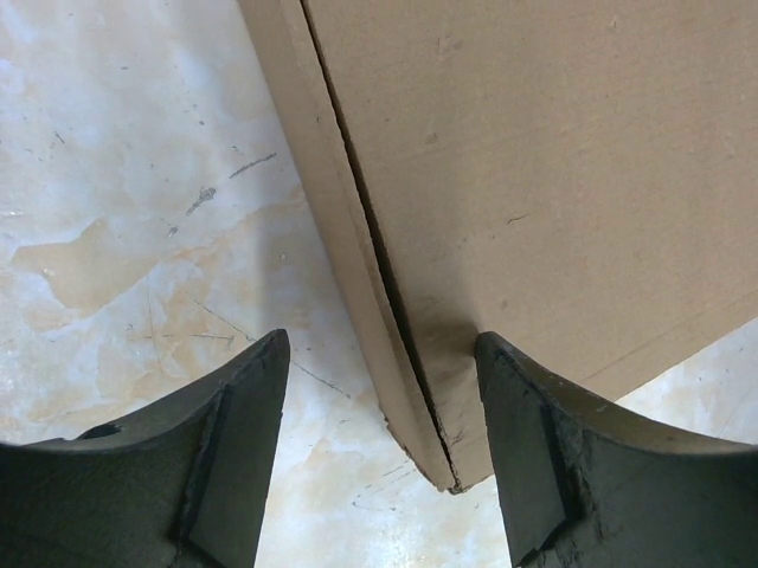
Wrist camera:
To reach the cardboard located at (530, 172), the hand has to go right.
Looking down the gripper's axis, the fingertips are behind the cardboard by 44 mm.
